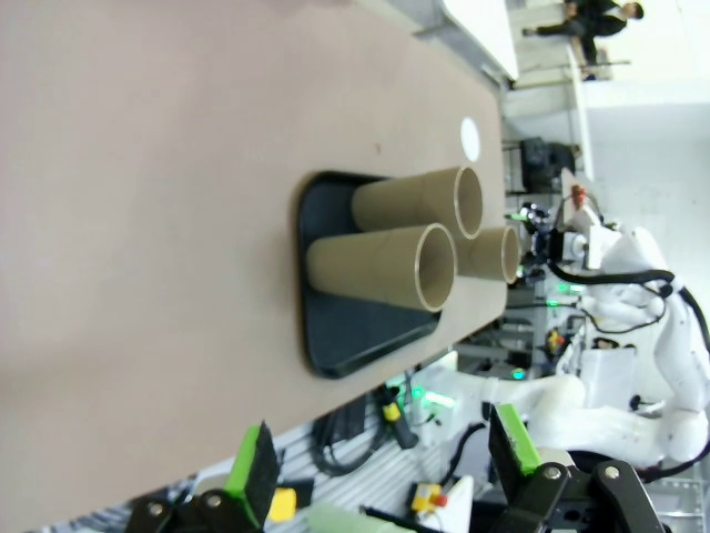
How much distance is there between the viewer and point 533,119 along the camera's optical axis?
3.50m

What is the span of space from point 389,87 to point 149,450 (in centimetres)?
59.9

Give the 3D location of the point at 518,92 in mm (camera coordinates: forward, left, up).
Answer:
(3525, -1591, 1767)

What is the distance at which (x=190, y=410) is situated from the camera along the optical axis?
0.36 m

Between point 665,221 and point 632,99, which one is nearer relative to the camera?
point 632,99

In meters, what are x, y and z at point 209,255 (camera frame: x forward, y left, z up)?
(0.375, 0.144, 0.015)

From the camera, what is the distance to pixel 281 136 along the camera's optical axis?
0.44 m

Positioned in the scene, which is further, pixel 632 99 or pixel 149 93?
pixel 632 99

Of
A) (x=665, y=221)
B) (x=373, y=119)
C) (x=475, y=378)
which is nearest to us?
(x=373, y=119)

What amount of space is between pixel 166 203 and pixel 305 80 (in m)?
0.24

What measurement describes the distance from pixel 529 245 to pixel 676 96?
3140mm

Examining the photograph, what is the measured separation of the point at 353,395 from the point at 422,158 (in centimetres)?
41.2

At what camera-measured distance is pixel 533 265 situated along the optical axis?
0.72m

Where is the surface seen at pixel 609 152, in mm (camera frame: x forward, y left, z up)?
(3807, -2833, 1334)

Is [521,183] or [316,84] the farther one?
[521,183]

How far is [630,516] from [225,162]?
0.41 meters

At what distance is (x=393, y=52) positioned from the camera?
609mm

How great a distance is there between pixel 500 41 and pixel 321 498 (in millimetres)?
1363

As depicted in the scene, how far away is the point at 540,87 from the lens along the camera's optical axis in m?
3.38

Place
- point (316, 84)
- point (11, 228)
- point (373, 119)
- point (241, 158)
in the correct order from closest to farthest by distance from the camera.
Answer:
point (11, 228)
point (241, 158)
point (316, 84)
point (373, 119)

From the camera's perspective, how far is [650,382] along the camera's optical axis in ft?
11.99

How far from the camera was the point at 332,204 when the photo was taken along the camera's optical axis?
50.6 centimetres

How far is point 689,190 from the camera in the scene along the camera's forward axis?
327.6cm
